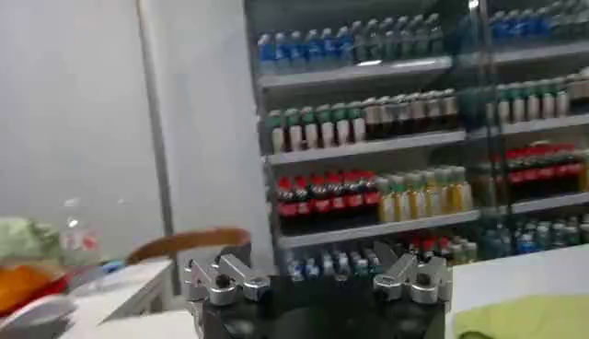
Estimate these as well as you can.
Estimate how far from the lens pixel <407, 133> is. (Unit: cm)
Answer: about 139.4 centimetres
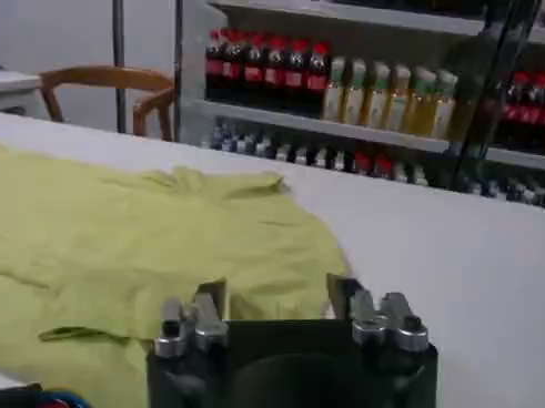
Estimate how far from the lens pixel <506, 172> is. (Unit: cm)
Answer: about 137.8 centimetres
